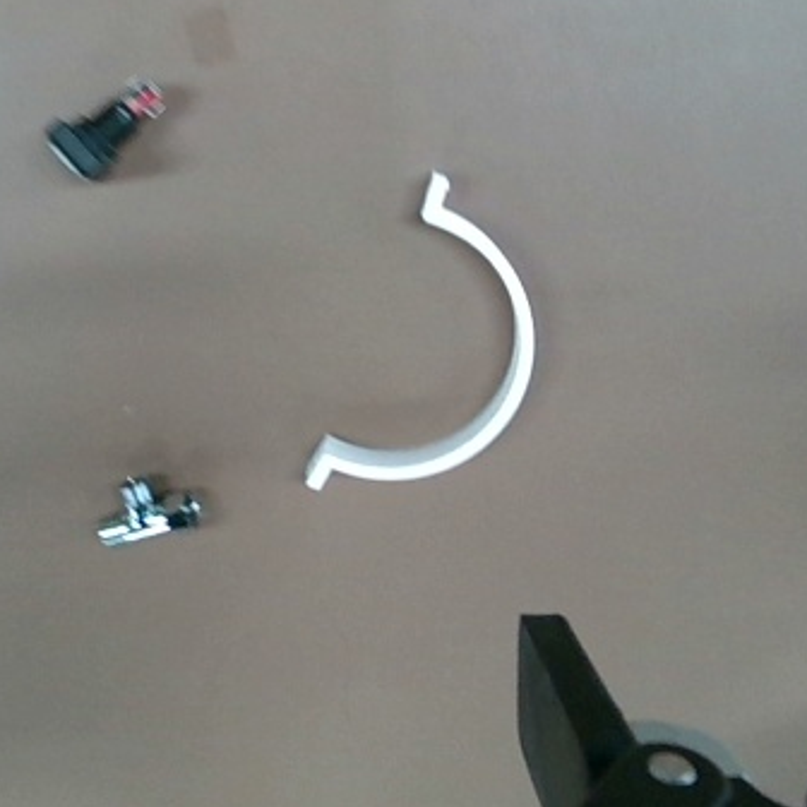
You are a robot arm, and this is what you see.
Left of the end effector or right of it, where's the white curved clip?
right
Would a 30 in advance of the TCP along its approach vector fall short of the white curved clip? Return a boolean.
false
